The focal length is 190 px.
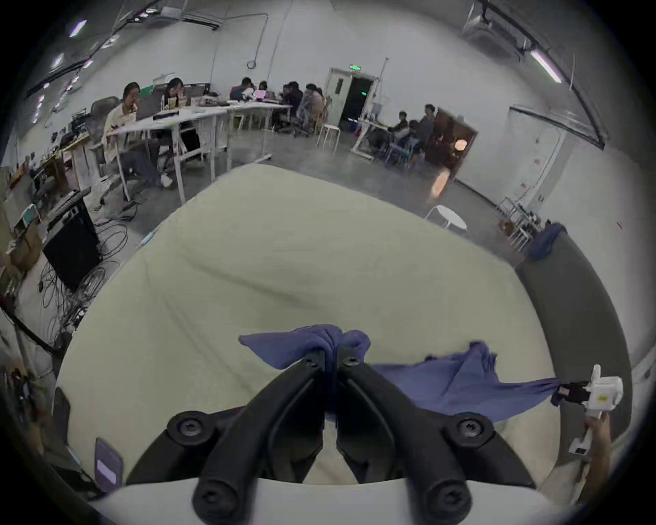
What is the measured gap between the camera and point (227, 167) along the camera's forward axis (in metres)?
1.613

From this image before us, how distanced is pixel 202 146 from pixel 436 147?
6.915m

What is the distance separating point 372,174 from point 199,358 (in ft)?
10.935

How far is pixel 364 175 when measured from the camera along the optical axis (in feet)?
9.244

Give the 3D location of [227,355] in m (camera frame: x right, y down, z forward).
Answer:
(-0.206, 0.189, 0.332)

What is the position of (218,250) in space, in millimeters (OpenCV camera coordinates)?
(-315, -36, 503)

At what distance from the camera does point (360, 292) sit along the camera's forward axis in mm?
539

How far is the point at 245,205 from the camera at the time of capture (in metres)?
0.683

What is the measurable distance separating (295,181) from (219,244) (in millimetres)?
557

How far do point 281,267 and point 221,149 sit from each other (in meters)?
2.787

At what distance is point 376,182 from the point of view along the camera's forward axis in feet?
9.013

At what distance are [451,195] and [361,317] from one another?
16.218 feet

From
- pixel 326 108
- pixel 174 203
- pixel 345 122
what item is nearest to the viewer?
pixel 174 203

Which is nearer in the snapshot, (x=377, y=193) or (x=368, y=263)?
(x=368, y=263)

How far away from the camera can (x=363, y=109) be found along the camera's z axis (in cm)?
487.0

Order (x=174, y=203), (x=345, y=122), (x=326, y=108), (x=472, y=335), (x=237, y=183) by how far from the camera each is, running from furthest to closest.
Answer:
(x=345, y=122)
(x=326, y=108)
(x=174, y=203)
(x=237, y=183)
(x=472, y=335)

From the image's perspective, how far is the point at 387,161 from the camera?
12.629 ft

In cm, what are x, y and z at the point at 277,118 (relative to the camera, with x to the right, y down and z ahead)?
(-109.5, -313.1, 338.2)

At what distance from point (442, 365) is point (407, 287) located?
274mm

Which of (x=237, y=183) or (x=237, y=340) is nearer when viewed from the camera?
(x=237, y=340)

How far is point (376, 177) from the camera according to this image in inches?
115.74

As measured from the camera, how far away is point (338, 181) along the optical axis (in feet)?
7.748
